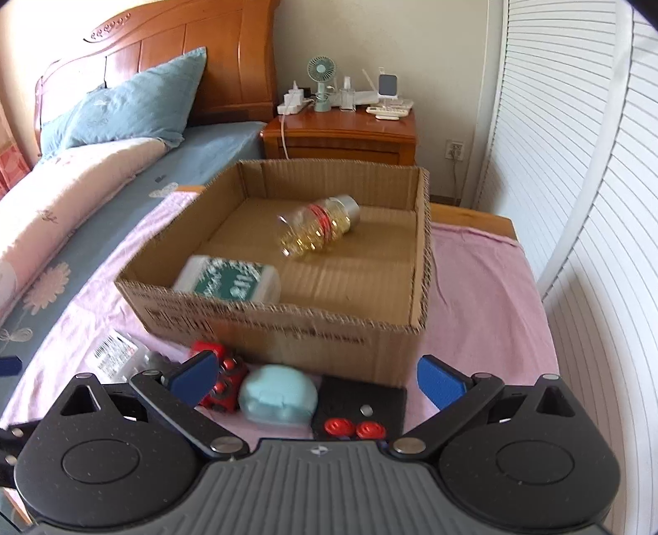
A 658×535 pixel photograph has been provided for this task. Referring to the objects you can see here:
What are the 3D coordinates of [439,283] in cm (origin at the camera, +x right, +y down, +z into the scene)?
(11.5, 1.6, 31.0)

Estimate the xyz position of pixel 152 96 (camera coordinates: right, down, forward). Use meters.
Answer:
(-0.599, -0.603, 0.822)

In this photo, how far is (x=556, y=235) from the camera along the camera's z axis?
0.565 metres

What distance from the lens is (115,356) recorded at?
0.728 feet

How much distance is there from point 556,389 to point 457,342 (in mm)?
195

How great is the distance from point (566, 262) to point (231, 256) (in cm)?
58.2

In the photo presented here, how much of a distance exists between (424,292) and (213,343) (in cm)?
16.8

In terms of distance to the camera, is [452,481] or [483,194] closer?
[452,481]

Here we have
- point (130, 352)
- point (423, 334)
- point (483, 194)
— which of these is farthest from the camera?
point (483, 194)

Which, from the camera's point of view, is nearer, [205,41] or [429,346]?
[429,346]

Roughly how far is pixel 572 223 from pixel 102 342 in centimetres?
73.6

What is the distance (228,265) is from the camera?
10.05 inches

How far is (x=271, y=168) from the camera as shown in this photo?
1.289ft

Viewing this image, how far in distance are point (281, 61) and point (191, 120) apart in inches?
16.85

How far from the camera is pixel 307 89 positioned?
3.408 ft

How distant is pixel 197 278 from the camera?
247mm

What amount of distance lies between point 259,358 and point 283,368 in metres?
0.023

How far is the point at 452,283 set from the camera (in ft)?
1.012

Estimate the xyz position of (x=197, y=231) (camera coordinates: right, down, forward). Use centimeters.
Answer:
(-15.1, -4.3, 33.3)

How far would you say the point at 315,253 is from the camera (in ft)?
1.058

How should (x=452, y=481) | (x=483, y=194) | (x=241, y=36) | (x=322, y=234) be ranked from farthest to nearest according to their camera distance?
(x=483, y=194), (x=241, y=36), (x=322, y=234), (x=452, y=481)

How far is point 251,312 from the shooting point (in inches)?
7.69
